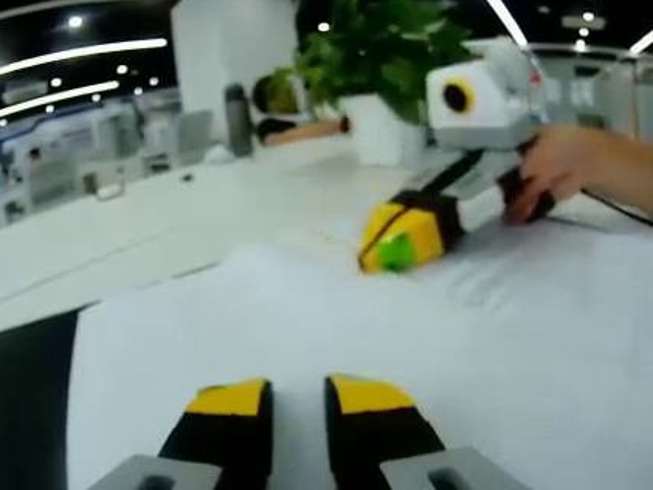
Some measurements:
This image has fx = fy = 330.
**Is pixel (x=273, y=203) at less than 0.95 m from the camera?**
Yes

**Depth reading at pixel (x=382, y=355)?**
Measured from the camera, pixel (x=382, y=355) is 0.14 m away.

**How far away does pixel (x=329, y=360) sit from the point where this was shot?**
Pixel (x=329, y=360) appears at a camera distance of 0.14 m.

**So is pixel (x=431, y=366) further from the camera than 0.054 m, would you say?**
Yes

**Report the depth value at pixel (x=357, y=428).**
Pixel (x=357, y=428) appears at a camera distance of 0.08 m.

**I need to know which of pixel (x=196, y=149) and pixel (x=179, y=242) is farther from the camera.**
Of pixel (x=196, y=149) and pixel (x=179, y=242), the one sitting further away is pixel (x=196, y=149).

**How far apart, point to point, are pixel (x=179, y=242) and pixel (x=196, y=149)?**
As the crow flies, pixel (x=179, y=242) to pixel (x=196, y=149) is 2.45 m.

